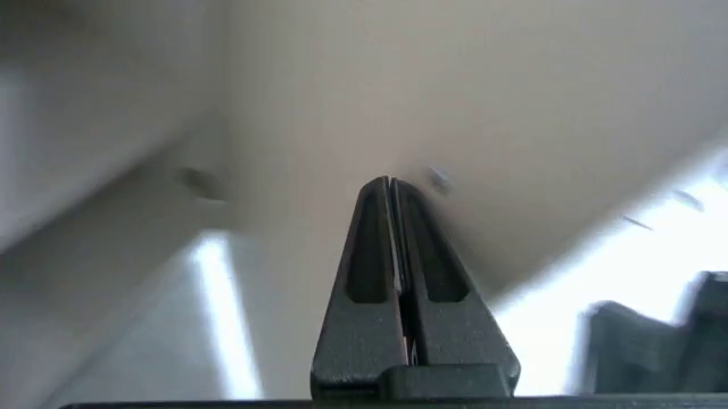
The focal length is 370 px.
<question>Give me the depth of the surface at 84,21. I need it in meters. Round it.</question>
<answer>approximately 0.47 m</answer>
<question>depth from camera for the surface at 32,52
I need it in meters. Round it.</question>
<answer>approximately 0.43 m</answer>
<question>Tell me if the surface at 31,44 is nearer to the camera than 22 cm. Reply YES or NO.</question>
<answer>NO</answer>
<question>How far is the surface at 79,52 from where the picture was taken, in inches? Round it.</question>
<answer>approximately 18 in</answer>
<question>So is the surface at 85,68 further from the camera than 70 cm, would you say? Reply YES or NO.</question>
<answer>NO</answer>
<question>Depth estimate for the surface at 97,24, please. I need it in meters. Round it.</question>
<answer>approximately 0.46 m</answer>
